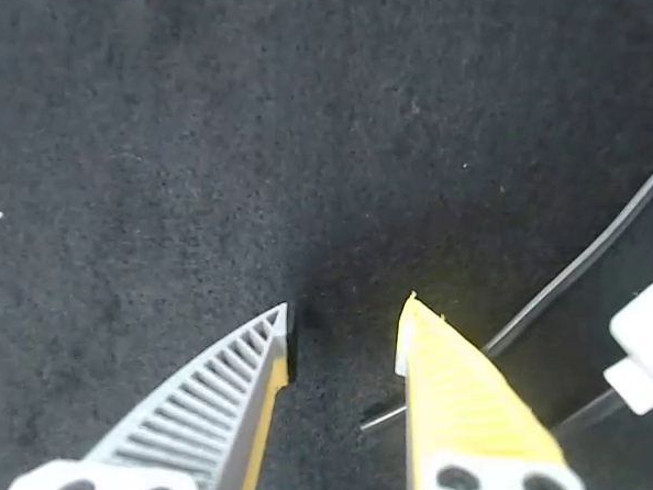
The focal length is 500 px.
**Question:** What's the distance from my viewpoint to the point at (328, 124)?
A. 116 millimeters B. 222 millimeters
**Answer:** A

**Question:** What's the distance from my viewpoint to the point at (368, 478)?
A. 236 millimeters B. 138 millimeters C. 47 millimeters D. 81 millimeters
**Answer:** B

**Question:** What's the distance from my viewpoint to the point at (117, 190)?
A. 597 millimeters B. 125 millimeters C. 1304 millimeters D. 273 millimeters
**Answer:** B

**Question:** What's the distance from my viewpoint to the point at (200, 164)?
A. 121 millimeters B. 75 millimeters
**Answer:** A

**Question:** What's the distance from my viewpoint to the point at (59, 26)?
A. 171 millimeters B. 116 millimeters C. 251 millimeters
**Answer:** B

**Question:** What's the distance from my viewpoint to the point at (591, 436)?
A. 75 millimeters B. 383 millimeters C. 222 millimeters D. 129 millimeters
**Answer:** D

